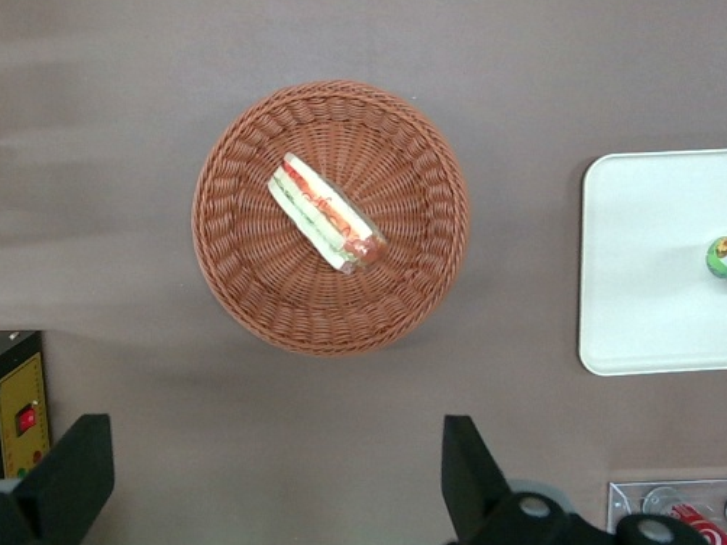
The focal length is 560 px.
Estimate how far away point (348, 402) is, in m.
0.655
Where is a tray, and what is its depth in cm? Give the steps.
Pixel: (653, 265)
Endpoints: (680, 151), (680, 371)
Size in pixels = 371 - 151 = 220 px
Physical size ≈ 25.6 cm
Depth = focal length × physical size / size in pixels = 560 × 25.6 / 220 = 65.2 cm
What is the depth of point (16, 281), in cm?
62.7
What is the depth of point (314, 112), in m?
0.578
